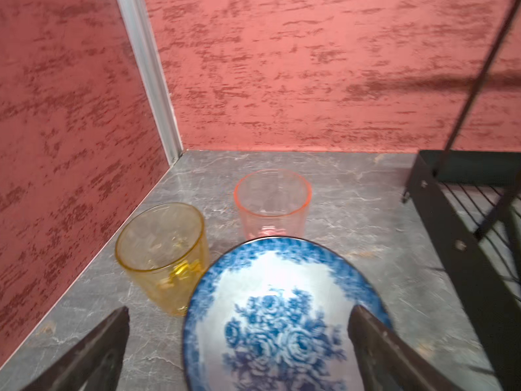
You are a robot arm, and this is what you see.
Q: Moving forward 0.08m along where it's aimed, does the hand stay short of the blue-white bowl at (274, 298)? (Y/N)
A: N
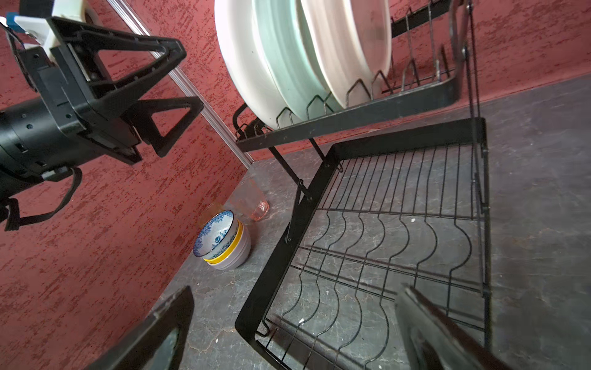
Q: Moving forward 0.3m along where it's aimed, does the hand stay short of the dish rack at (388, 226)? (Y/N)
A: N
